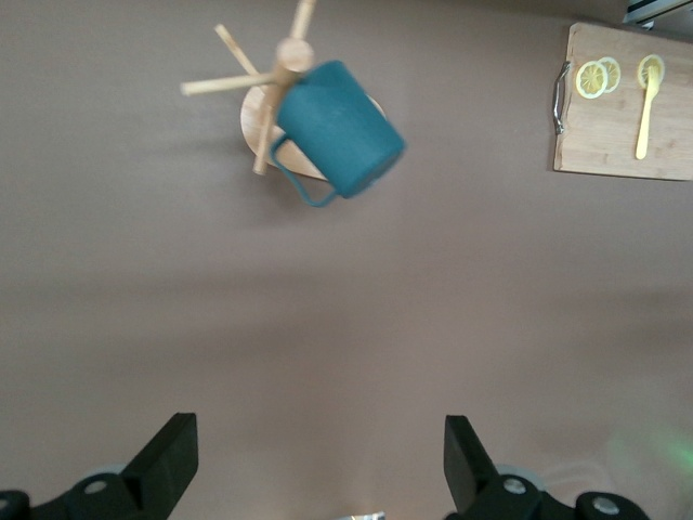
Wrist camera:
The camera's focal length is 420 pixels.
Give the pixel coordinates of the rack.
(275, 76)

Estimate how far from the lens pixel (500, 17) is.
about 25.9 in

